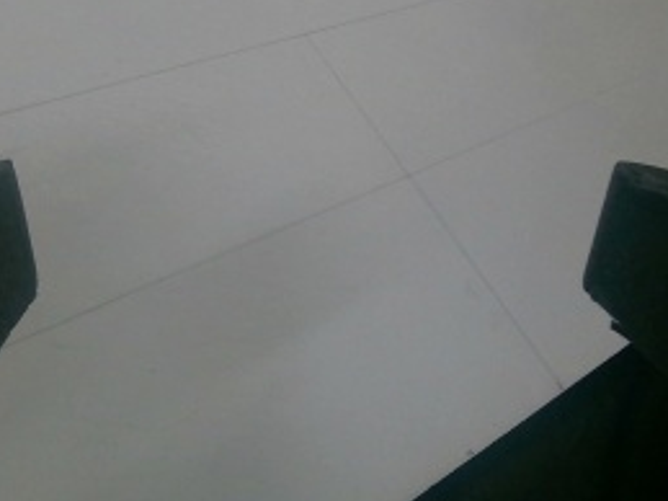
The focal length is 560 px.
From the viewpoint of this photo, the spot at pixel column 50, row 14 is 9 in away.
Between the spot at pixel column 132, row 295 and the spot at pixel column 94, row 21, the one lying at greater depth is the spot at pixel column 94, row 21.
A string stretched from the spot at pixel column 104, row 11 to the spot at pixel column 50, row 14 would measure 1 in.
